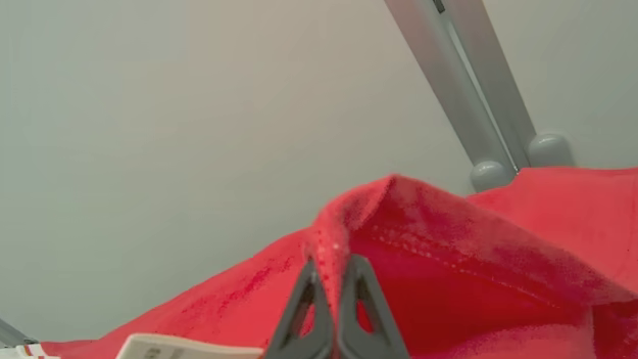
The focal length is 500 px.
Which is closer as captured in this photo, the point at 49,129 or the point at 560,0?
the point at 560,0

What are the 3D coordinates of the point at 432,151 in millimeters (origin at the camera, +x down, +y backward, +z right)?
(-30, -572, 128)

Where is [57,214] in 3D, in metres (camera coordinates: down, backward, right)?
(0.053, -0.755, -0.394)

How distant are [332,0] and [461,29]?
126mm

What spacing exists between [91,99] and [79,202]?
185mm

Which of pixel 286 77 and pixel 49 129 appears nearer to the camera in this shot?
pixel 286 77

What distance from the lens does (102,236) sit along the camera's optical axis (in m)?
0.764

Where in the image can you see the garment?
(543, 274)

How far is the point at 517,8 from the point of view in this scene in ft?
1.556

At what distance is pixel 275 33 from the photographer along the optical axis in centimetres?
52.7

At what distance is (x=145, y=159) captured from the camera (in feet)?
2.157

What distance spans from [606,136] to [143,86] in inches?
20.06

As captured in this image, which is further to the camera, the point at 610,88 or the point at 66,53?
the point at 66,53

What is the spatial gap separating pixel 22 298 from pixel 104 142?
457mm

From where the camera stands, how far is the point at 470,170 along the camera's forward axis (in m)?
0.576

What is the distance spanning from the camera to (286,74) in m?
0.550

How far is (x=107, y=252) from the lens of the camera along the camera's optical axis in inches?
30.79

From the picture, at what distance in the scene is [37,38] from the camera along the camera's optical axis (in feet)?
1.916
